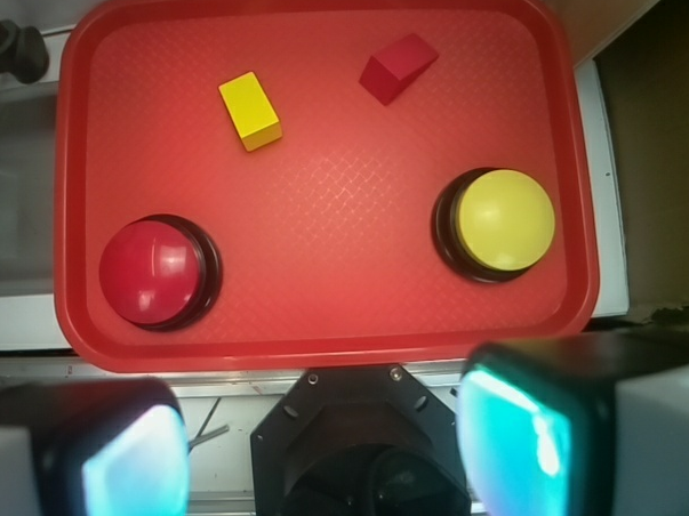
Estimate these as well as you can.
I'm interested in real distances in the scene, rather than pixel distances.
Next, the distance between the point at column 37, row 90 and the point at column 131, row 333.
=> 8.8 in
Does the point at column 162, row 239 sit beyond the 20 in mark from the camera? Return a boolean.
=> false
Tell me the distance from the viewpoint to the point at column 495, row 121.
=> 11.9 in
I want to know how far the point at column 447, row 78 is from the point at column 162, row 239.
=> 9.8 in
Please report the distance between the lens and the point at column 447, row 78.
=> 12.0 in
